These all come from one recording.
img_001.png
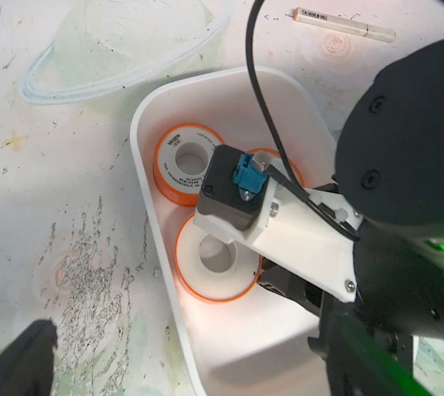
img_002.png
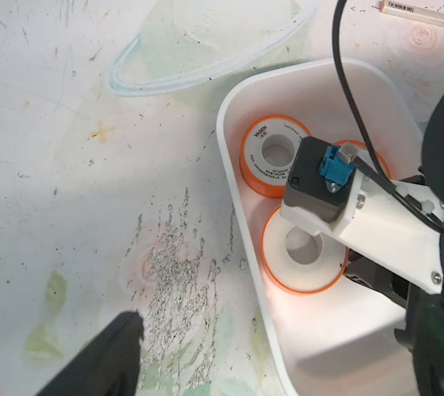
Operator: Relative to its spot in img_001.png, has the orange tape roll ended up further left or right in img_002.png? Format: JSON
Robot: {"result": "right"}
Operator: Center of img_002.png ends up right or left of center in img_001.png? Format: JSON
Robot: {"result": "left"}
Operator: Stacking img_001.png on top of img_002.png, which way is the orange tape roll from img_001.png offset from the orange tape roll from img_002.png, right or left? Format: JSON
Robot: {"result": "left"}
